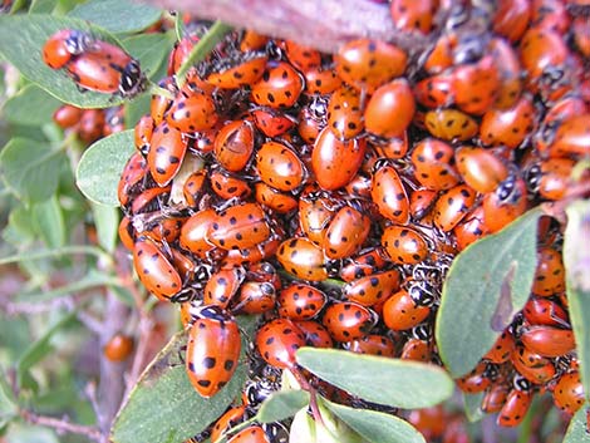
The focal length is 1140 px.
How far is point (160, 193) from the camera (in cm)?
7.9
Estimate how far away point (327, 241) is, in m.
0.075
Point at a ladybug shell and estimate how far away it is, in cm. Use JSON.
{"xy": [212, 353], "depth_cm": 7.6}
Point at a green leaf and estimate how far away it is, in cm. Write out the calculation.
Location: (485, 293)
Edge pixels: (446, 365), (532, 210)
Size in pixels = √((532 - 446)² + (365 - 210)²) = 177 px
True size ≈ 1.1 cm
Distance = focal length × true size / size in pixels = 1140 × 1.1 / 177 = 7.1 cm
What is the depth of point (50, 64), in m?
0.077
